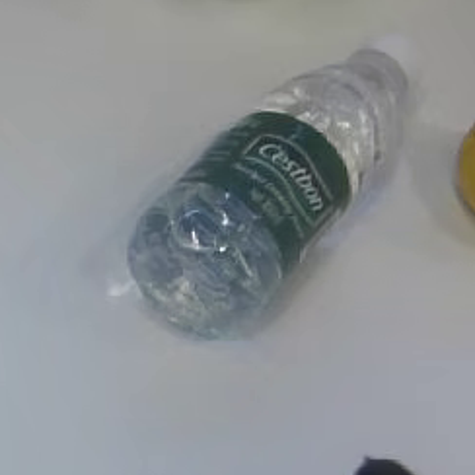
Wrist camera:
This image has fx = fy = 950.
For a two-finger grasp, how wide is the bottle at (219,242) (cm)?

5.8

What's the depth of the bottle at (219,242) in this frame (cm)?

36.3

